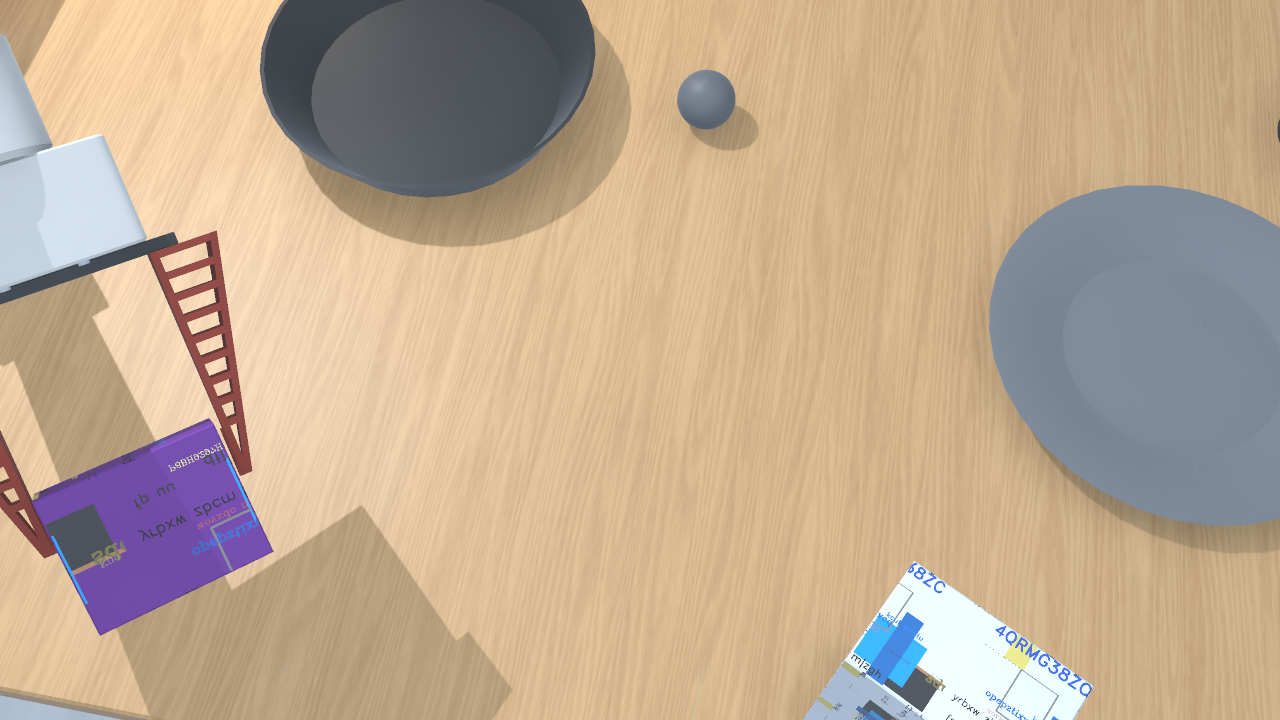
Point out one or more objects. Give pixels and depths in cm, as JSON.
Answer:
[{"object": "box", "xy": [152, 525], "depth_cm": 55.6}, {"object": "plate", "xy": [1150, 349], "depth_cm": 80.8}]

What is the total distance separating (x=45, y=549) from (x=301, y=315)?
0.968ft

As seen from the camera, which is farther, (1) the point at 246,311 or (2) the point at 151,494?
(1) the point at 246,311

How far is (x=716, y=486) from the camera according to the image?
763 millimetres

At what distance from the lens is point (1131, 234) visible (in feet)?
2.764

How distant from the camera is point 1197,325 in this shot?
32.15 inches

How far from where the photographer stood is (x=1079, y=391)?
792 mm

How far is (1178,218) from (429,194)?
20.75 inches

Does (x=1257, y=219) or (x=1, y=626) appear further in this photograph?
(x=1257, y=219)

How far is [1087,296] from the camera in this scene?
826mm

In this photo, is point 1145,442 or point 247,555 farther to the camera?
point 1145,442

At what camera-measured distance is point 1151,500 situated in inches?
29.29

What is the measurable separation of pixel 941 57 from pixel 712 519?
1.377ft

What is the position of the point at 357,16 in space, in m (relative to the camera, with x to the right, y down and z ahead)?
(-0.218, -0.265, 0.928)

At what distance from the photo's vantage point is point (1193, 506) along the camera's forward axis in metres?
0.743

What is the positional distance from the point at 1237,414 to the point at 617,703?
445 mm

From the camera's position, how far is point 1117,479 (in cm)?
75.2

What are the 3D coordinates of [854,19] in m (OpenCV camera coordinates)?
(0.168, -0.267, 0.943)
